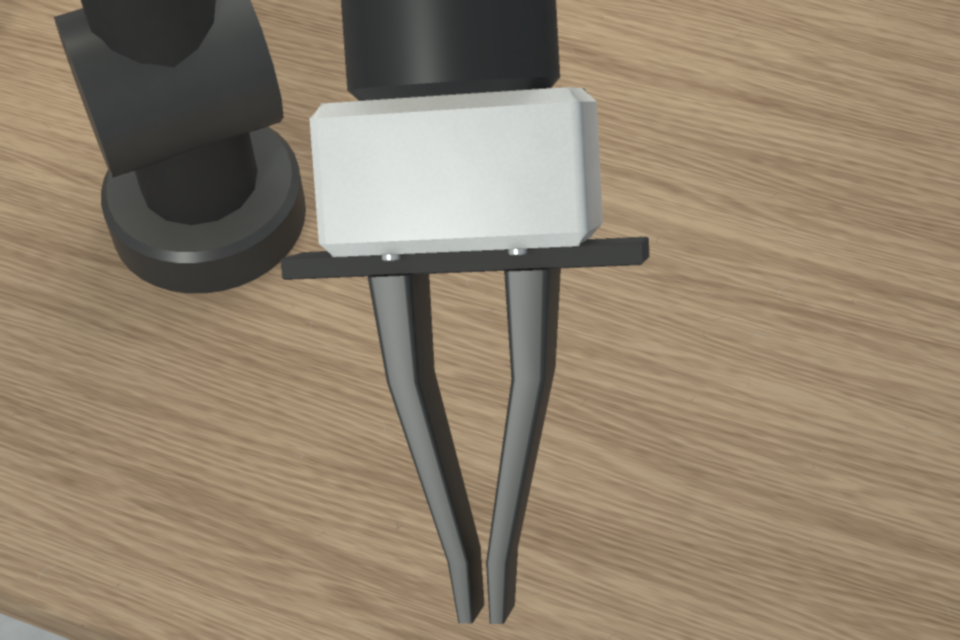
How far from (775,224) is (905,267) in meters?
0.074

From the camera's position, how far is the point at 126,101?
2.440ft

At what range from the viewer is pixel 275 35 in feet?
3.177

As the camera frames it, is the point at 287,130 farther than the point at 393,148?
Yes

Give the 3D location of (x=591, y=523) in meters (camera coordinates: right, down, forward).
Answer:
(0.054, 0.099, 0.760)

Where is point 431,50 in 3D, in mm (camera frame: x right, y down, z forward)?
(-12, -67, 385)

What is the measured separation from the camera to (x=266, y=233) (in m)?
0.833

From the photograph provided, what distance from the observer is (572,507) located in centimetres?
76.6

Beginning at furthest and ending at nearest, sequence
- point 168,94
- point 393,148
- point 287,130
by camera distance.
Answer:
point 287,130 > point 168,94 > point 393,148

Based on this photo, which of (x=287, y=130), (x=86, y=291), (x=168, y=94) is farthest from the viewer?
(x=287, y=130)

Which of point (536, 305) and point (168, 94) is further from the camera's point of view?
point (168, 94)

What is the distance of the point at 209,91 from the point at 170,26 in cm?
3.9

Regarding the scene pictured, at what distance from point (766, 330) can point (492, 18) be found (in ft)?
1.541

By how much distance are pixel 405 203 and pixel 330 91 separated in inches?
21.63

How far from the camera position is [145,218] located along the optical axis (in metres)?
0.838

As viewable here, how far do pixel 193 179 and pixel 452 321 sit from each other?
155 millimetres

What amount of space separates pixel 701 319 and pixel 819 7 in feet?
0.836

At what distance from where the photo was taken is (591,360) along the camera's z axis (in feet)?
2.680

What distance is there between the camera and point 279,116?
2.582 feet

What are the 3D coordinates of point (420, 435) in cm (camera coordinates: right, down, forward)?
(-1.6, 3.1, 41.9)

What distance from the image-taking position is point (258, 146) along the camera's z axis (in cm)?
86.6

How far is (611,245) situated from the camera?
0.402 metres
